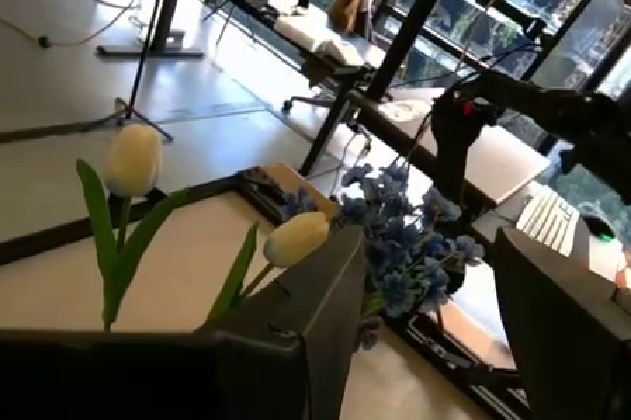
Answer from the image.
1. Scanning the image column by column from right to left, which do you reach first, the blue blooms at (401,231) or the white buds at (135,159)?
the blue blooms
2. If columns are counted from the image's left edge, is the blue blooms at (401,231)'s column number minus the white buds at (135,159)'s positive or negative?
positive
